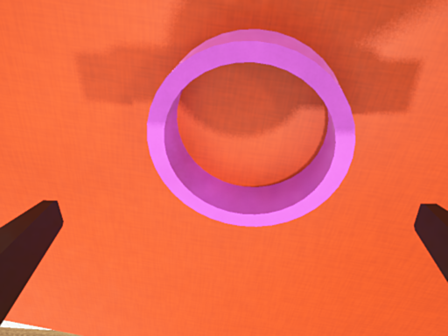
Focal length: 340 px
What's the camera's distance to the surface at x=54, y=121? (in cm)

18.5 cm

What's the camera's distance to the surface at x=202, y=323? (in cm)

26.6 cm

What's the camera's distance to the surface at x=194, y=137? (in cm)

17.8 cm

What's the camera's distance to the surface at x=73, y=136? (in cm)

18.8 cm

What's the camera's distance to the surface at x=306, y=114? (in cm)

16.4 cm

